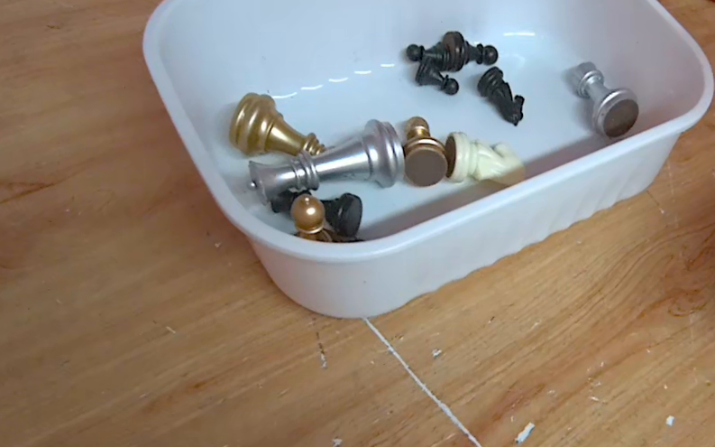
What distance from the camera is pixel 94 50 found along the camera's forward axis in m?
0.395

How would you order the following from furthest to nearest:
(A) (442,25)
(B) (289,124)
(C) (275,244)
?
(A) (442,25)
(B) (289,124)
(C) (275,244)

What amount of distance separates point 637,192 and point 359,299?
166mm

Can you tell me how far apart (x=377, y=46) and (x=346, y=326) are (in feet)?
0.533

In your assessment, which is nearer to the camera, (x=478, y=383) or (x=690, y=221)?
(x=478, y=383)

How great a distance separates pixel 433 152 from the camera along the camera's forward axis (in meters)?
0.313

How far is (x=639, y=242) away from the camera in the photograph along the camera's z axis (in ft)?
0.995

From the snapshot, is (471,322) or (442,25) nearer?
(471,322)

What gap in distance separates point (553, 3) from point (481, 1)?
46 millimetres

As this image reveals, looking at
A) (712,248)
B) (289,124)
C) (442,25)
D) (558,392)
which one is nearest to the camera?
(558,392)

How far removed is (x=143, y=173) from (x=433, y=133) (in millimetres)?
141

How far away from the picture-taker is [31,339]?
29.0 centimetres

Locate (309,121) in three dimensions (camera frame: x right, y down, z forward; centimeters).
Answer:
(-2.0, -4.9, 35.5)

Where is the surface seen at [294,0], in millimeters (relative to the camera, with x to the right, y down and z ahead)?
(-25, -100, 339)

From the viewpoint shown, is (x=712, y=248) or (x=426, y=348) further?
(x=712, y=248)

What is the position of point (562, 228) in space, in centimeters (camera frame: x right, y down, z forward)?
(10.2, 0.1, 29.6)

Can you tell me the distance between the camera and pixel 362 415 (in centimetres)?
25.8

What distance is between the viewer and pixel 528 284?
0.292 meters

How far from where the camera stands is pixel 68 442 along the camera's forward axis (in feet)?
0.862

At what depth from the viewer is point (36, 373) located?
28.1 centimetres

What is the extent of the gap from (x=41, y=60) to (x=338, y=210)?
18.2 cm

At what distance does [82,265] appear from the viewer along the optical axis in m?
0.311

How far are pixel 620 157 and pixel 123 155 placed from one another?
0.782 ft
